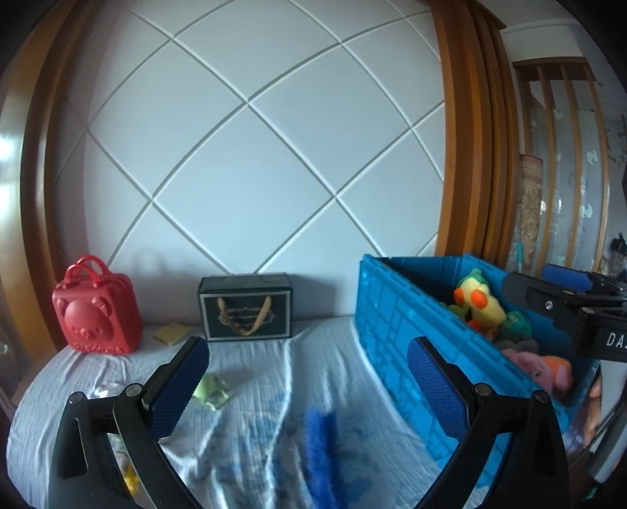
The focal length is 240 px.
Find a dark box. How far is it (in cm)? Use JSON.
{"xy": [240, 303], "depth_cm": 67.5}
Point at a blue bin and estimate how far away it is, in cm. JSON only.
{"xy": [401, 294], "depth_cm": 42.9}
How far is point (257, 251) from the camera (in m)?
0.775
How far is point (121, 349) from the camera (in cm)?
52.4
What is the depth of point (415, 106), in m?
0.722
